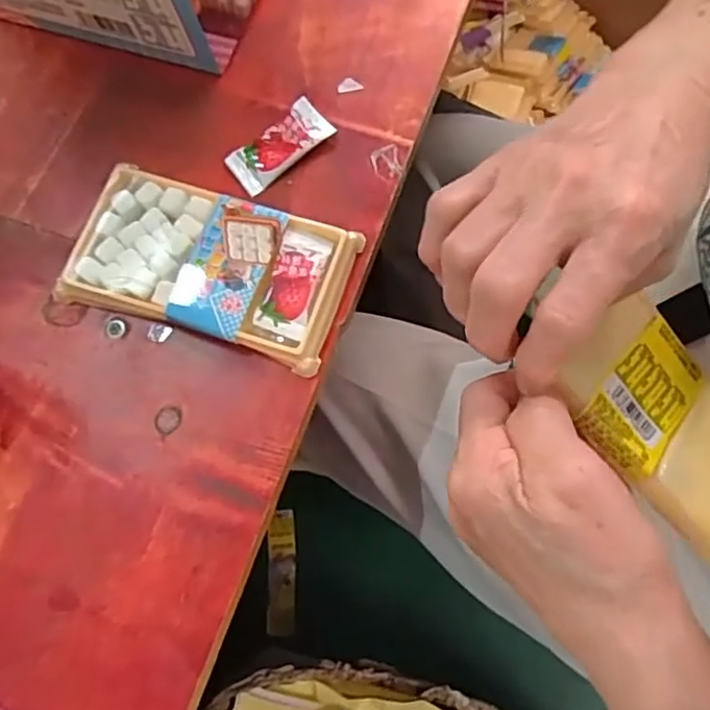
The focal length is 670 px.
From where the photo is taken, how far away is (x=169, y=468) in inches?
12.51

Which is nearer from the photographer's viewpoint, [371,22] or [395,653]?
[371,22]

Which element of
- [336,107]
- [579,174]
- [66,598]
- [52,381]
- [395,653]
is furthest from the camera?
[395,653]

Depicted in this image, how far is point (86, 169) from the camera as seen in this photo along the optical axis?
1.214ft

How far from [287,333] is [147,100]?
0.165 metres

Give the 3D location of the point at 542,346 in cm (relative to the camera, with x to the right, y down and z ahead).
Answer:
(6.5, -0.3, 22.6)

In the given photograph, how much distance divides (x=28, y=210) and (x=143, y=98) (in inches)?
3.43

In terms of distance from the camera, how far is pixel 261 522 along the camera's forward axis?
0.309 metres

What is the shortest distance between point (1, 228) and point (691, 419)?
35.2 cm

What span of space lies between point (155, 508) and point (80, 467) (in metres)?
0.041

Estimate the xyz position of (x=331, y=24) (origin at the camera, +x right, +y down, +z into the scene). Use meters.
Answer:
(-0.014, -0.194, 0.390)

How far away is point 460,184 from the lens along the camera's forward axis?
0.253 meters

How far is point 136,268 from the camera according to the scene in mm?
338

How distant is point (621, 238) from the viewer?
0.209 m

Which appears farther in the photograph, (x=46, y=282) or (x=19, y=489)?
(x=46, y=282)

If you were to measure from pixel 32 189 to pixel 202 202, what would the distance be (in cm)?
9.8

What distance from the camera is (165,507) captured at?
12.32 inches

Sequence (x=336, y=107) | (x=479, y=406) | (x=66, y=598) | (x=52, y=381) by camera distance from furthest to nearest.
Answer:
(x=336, y=107) → (x=52, y=381) → (x=66, y=598) → (x=479, y=406)

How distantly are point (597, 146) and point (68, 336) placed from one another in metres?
0.264

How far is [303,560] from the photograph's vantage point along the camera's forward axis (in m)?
0.984

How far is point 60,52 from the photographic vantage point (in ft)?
1.288

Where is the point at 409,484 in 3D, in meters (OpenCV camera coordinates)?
(0.037, 0.086, 0.443)
